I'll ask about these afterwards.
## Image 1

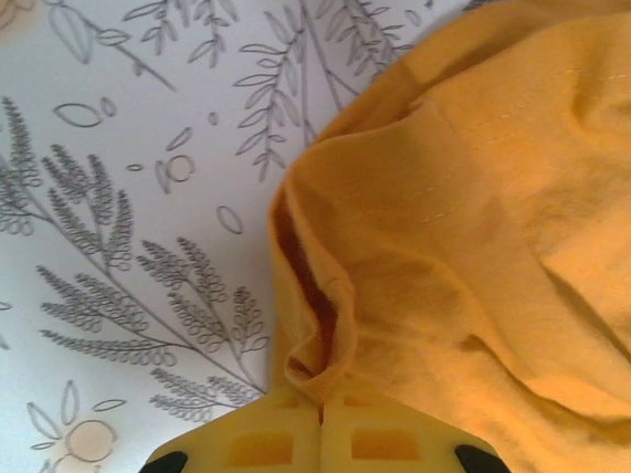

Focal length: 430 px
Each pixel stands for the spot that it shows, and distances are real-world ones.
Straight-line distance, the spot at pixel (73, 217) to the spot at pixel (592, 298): 6 in.
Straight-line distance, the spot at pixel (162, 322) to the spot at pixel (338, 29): 3 in.
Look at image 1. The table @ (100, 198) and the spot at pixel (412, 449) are 3 in apart.
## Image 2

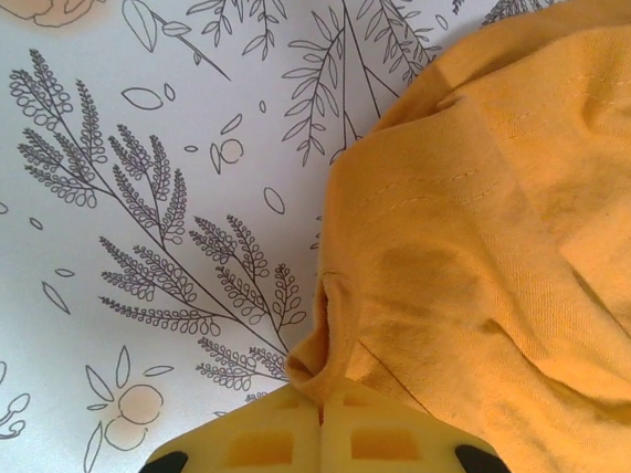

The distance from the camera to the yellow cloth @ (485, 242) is 5 in.
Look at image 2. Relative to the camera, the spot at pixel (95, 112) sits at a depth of 4 in.
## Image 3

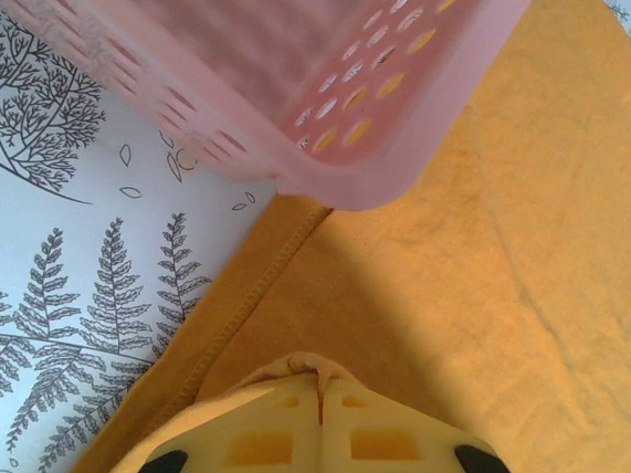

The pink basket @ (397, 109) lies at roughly 4 in from the camera.
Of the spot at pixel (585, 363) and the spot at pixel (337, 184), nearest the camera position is the spot at pixel (337, 184).
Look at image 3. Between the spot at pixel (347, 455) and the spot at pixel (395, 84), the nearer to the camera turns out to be the spot at pixel (347, 455).
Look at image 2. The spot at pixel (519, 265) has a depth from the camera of 5 in.
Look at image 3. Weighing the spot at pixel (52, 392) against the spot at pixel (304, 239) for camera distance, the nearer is the spot at pixel (52, 392).
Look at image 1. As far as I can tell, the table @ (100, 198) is 4 in from the camera.
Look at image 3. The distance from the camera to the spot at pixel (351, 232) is 7 in.
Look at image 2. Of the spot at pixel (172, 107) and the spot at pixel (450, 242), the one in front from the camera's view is the spot at pixel (172, 107).
